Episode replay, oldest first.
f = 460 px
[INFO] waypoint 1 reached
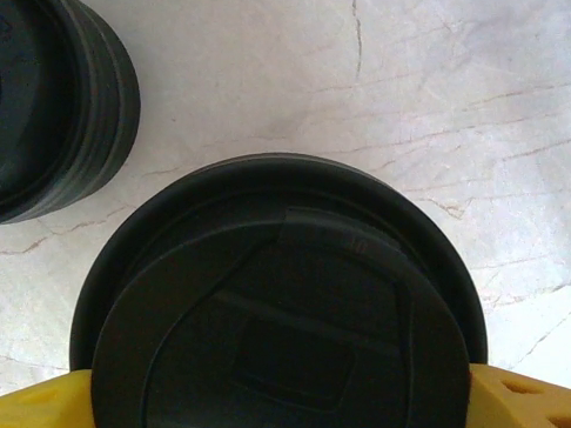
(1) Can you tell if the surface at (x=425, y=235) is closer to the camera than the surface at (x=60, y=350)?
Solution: Yes.
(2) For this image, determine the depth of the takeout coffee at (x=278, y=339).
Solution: 81 millimeters.
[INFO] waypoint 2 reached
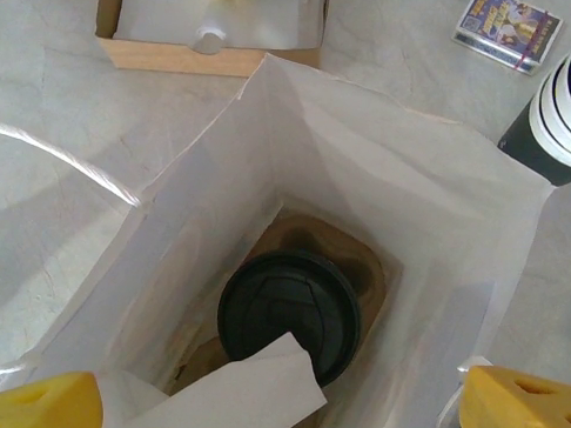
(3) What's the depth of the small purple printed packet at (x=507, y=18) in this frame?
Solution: 459 millimeters.
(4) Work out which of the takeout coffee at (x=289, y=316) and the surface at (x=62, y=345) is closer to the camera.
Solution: The surface at (x=62, y=345).
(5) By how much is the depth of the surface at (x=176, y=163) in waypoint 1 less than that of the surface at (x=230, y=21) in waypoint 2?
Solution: 256 millimeters.
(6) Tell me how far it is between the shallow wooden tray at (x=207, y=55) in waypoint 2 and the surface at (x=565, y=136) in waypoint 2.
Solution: 303 millimeters.
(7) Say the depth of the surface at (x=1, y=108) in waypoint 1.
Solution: 126 millimeters.
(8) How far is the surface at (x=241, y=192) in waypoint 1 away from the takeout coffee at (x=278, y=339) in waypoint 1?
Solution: 30 millimeters.
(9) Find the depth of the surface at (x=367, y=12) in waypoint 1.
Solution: 190 millimeters.
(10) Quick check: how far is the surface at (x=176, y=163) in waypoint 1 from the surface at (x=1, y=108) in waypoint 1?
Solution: 79 millimeters.
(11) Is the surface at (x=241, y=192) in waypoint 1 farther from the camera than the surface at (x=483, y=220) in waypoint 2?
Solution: No.
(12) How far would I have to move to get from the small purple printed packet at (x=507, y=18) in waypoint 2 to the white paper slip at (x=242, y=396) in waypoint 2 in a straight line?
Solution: 435 millimeters.
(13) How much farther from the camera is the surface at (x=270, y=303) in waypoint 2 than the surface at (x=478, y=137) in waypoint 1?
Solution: 71 millimeters.
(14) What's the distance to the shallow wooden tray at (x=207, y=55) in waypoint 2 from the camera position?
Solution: 432 millimeters.
